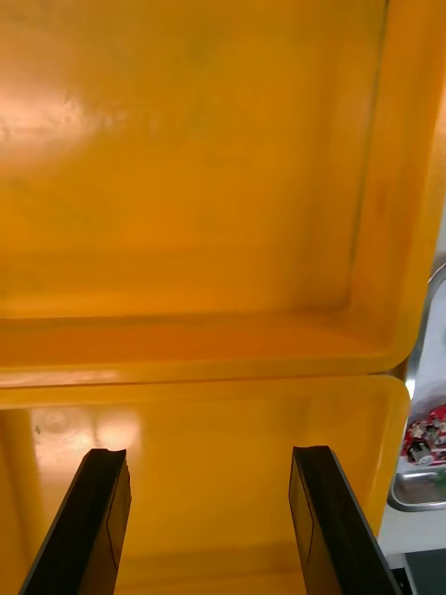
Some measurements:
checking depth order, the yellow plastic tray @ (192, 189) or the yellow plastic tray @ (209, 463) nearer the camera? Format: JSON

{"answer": "yellow plastic tray @ (192, 189)"}

